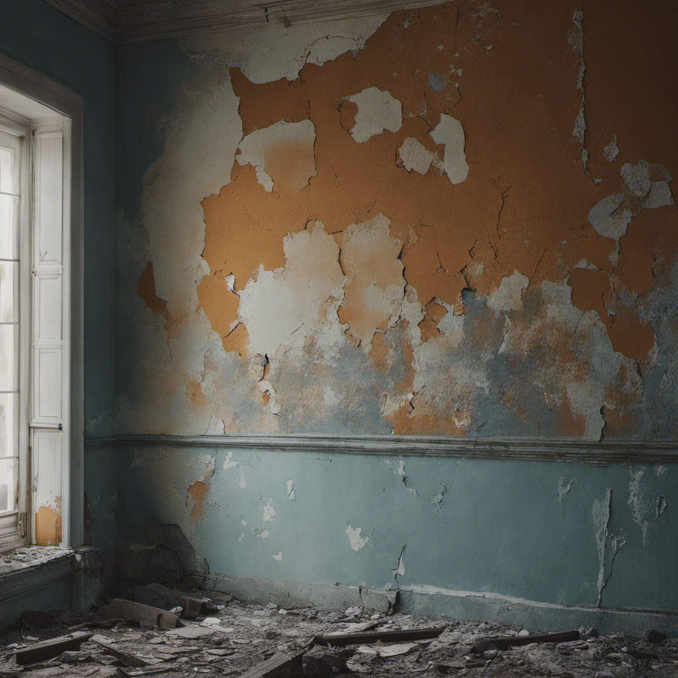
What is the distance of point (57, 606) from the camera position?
11.1 feet

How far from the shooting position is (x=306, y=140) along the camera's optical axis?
364 cm

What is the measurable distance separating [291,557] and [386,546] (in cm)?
52

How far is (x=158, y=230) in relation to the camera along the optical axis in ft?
12.8

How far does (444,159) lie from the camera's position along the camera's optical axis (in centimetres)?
342

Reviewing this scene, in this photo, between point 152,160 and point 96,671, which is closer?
point 96,671

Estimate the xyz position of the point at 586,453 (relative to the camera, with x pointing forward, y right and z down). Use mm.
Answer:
(3168, 1138, 525)

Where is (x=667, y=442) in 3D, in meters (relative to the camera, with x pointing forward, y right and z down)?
(3.07, 1.46, 0.46)

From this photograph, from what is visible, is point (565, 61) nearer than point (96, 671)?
No

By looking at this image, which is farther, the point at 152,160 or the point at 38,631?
the point at 152,160

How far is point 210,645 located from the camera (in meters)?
3.04

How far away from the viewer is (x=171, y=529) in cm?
382

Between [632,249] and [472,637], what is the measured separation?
6.24 feet

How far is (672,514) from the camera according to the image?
3.07 meters

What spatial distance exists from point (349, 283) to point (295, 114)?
3.14 ft

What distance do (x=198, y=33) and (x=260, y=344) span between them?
5.84ft

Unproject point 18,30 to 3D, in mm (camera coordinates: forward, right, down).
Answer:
(3244, -1511, -1455)

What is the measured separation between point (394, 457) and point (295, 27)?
7.62 ft

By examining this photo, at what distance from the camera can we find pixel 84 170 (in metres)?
3.69

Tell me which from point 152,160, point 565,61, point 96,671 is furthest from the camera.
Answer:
point 152,160

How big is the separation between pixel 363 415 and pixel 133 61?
2.42 metres

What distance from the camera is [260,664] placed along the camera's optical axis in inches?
107

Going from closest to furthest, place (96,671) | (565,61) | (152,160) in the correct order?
(96,671) → (565,61) → (152,160)
